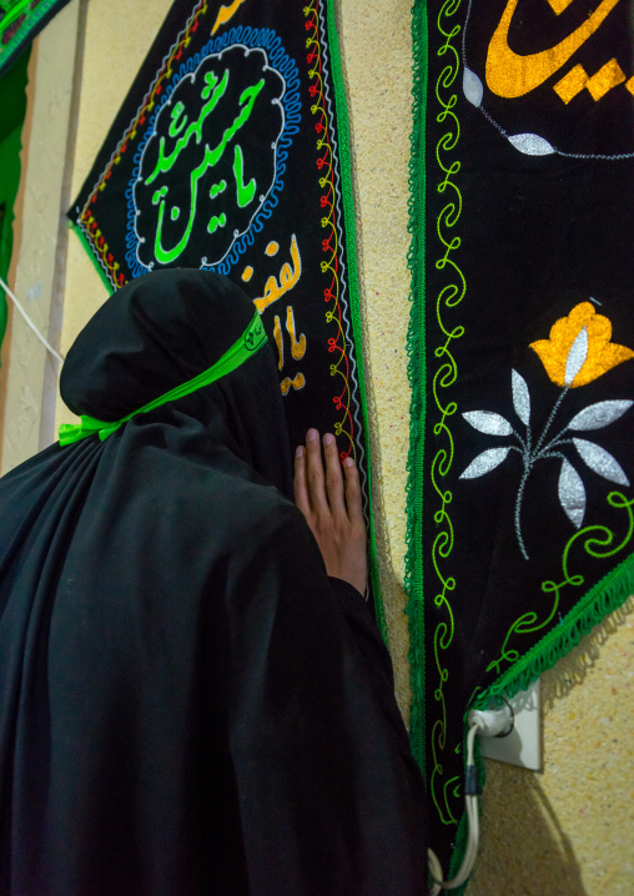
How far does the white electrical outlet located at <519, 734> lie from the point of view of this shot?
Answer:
Maybe 72.8 cm.
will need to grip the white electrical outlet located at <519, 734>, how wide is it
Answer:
It measures about 7.6 cm.
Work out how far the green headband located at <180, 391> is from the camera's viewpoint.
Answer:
82.6 cm or so.
